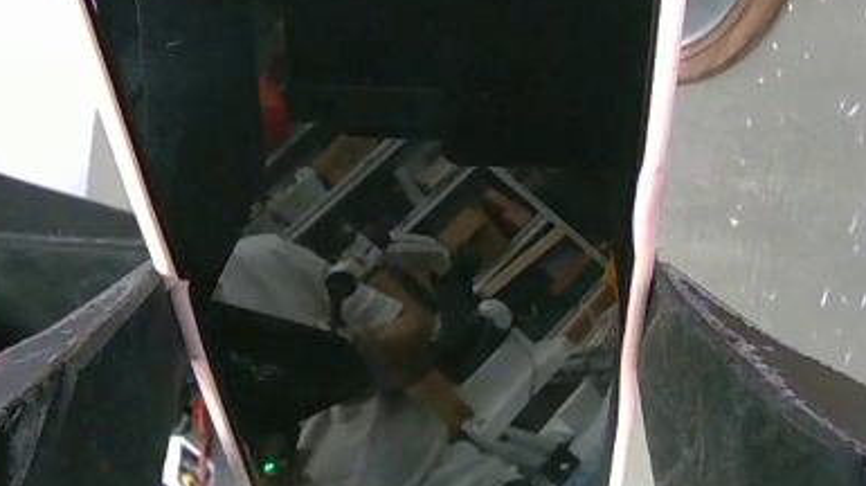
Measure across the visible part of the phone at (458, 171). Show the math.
True span ≈ 7.2 cm
Endpoints: (129, 190), (661, 160)
Apparent span = √((661 - 129)² + (190 - 160)²) = 533 px
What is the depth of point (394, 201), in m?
0.125
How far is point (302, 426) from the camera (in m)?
0.153
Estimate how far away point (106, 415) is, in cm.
10.2
